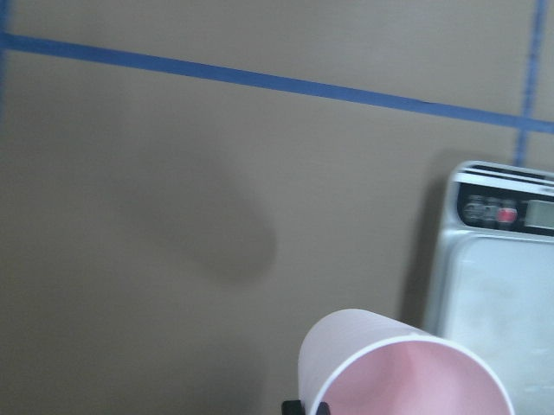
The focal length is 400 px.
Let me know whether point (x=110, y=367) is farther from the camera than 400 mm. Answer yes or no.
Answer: no
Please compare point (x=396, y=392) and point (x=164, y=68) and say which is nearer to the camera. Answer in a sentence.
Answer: Between point (x=396, y=392) and point (x=164, y=68), the lens is nearest to point (x=396, y=392).
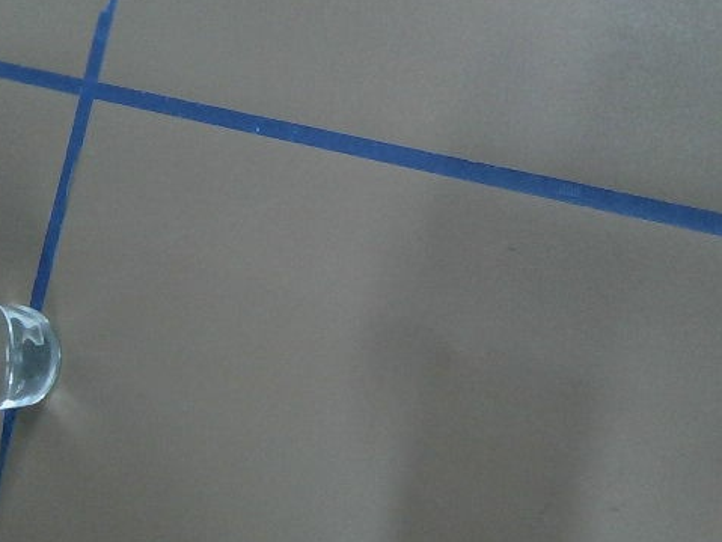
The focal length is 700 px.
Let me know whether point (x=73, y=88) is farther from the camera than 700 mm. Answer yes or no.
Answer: no
